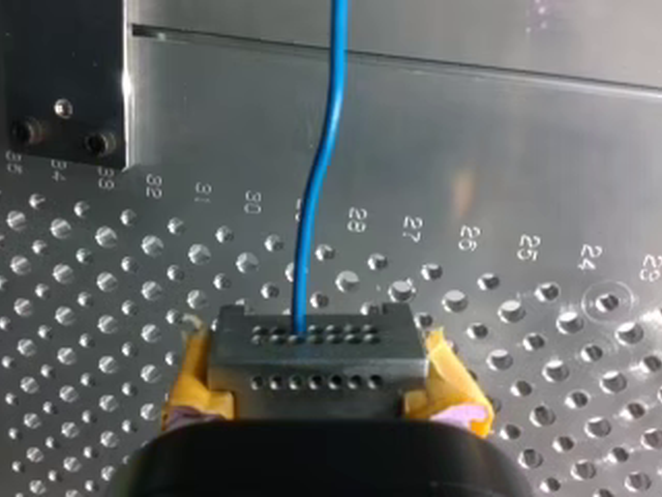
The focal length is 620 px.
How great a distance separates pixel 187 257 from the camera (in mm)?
246

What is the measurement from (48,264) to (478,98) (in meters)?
0.184

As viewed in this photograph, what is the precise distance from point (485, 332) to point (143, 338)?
14.0 centimetres

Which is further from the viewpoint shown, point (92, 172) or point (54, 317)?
point (54, 317)

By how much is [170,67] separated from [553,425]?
194 mm

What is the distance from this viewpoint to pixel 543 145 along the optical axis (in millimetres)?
207

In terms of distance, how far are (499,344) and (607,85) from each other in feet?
0.312

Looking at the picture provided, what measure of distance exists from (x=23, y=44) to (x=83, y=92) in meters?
0.028

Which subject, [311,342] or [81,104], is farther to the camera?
[81,104]

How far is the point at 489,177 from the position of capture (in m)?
0.214

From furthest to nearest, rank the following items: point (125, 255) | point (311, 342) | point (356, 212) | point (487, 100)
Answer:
1. point (125, 255)
2. point (356, 212)
3. point (487, 100)
4. point (311, 342)

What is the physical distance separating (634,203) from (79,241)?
207 mm

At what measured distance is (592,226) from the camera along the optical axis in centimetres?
21.3

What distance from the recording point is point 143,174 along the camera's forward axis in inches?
9.36

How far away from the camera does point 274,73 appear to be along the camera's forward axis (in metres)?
0.216

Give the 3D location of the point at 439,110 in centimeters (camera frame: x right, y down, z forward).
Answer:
(3.6, -4.6, 21.0)

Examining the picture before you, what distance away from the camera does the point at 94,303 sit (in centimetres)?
26.2

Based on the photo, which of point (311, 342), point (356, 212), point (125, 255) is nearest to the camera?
point (311, 342)

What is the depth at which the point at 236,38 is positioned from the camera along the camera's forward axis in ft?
0.704

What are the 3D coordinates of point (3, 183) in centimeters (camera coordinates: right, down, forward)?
(-13.4, -2.7, 25.0)

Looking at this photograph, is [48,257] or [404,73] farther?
[48,257]

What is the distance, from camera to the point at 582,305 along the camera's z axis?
222 mm

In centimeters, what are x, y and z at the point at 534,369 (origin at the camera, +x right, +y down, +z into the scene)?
(7.5, 4.5, 23.3)
